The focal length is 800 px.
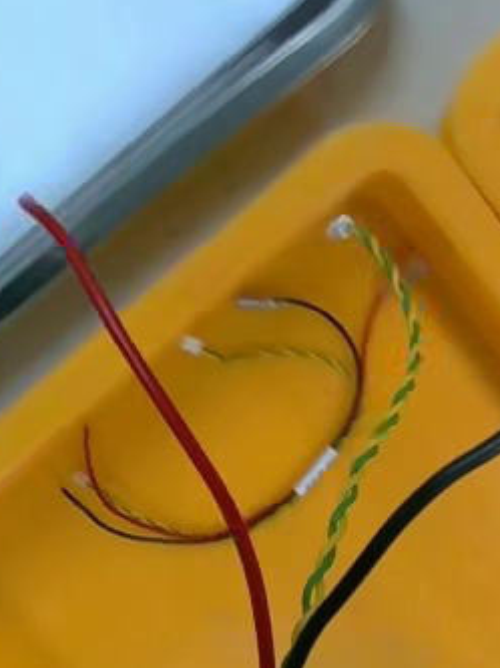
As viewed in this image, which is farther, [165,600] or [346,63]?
[165,600]

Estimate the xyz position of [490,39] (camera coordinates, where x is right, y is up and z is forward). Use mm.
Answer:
(88, 108, 291)

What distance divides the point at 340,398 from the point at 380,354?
2.4cm

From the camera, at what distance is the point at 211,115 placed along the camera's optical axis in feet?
0.892

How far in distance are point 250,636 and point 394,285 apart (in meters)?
0.161

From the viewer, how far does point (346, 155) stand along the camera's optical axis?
0.234 meters

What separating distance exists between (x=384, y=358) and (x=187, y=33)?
141mm

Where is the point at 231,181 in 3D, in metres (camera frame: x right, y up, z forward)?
(-0.007, 0.058, 0.305)

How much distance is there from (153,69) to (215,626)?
0.226 m

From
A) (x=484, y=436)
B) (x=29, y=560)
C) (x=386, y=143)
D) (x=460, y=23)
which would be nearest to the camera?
(x=386, y=143)

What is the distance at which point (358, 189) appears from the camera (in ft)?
0.792

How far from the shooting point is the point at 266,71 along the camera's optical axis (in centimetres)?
26.9

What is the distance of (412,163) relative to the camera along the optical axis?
0.234 metres

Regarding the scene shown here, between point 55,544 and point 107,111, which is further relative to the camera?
point 55,544

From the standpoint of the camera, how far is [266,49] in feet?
0.946

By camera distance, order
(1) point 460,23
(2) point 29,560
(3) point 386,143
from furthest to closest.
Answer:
(2) point 29,560
(1) point 460,23
(3) point 386,143

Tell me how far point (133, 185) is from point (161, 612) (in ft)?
0.587

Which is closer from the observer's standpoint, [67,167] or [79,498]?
[67,167]

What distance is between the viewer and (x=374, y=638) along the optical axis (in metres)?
0.330

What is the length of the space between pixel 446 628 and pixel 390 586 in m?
0.031

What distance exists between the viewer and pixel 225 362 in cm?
31.3

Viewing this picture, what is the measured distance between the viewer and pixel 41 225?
1.003 feet

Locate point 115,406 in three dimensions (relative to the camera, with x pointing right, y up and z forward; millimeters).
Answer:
(-54, -29, 319)
